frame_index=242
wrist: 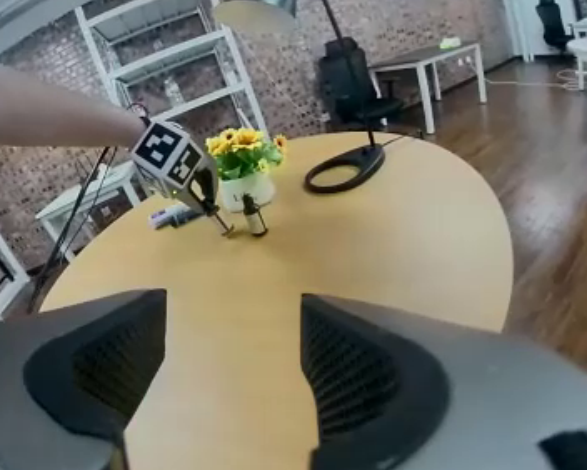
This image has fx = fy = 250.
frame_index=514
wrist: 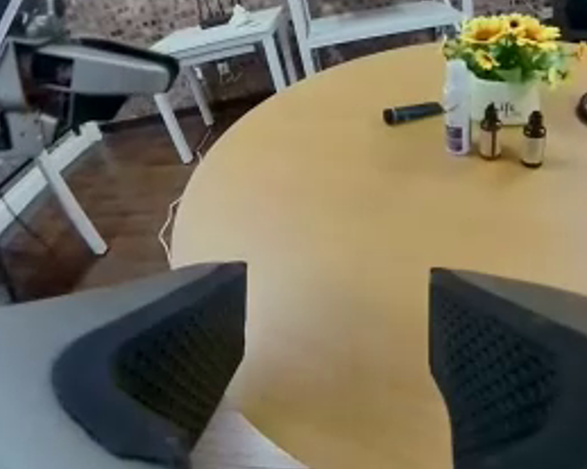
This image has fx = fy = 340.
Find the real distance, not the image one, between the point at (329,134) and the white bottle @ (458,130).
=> 0.246 metres
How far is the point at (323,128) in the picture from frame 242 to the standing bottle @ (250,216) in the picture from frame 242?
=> 2.580 metres
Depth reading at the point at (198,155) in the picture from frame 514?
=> 2.317 metres
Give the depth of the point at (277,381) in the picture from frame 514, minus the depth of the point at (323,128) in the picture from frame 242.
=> -2.367 metres
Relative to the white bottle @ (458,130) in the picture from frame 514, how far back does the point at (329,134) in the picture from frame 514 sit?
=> 0.172 metres
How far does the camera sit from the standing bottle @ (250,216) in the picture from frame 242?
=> 0.434 metres
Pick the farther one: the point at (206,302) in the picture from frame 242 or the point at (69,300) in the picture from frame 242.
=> The point at (69,300) in the picture from frame 242
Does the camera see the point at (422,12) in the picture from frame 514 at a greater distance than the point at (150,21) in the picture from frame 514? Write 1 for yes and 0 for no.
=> 0
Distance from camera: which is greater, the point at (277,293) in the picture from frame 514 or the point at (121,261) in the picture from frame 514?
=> The point at (121,261) in the picture from frame 514
